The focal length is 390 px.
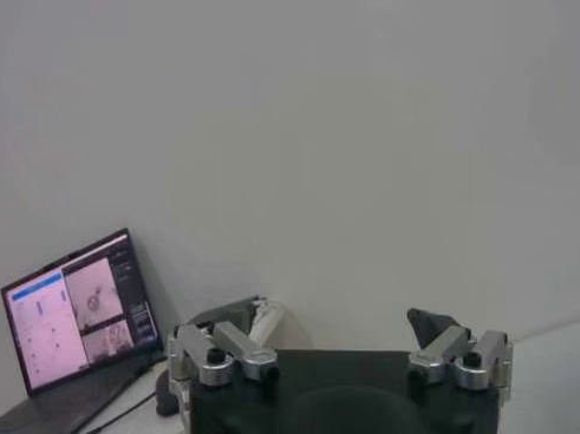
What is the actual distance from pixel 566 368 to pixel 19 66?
1.099m

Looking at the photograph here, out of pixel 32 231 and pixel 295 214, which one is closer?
pixel 295 214

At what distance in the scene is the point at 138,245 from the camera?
0.797m

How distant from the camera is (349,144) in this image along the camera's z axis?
0.644 m

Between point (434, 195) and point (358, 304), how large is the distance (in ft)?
0.756

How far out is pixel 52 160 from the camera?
32.49 inches

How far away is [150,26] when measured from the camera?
72.2cm

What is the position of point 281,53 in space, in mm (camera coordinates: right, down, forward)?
(-13, -275, 657)

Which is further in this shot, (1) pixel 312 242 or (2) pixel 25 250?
(2) pixel 25 250

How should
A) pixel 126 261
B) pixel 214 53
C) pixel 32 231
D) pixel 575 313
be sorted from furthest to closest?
1. pixel 32 231
2. pixel 126 261
3. pixel 214 53
4. pixel 575 313

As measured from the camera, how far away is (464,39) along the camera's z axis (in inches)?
22.47

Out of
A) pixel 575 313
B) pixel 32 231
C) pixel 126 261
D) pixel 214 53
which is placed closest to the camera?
pixel 575 313

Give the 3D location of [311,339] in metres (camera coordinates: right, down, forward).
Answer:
(0.041, 0.226, 0.717)

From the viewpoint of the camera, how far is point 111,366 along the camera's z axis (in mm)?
794

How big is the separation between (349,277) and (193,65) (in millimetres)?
469

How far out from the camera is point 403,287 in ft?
2.140

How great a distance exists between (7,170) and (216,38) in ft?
1.788

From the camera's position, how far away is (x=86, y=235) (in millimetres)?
831

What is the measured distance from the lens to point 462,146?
0.594m

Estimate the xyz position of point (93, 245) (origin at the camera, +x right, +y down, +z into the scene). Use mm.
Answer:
(-391, 58, 807)

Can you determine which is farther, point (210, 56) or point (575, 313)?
point (210, 56)

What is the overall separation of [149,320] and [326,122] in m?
0.503

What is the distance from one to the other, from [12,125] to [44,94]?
0.105 metres
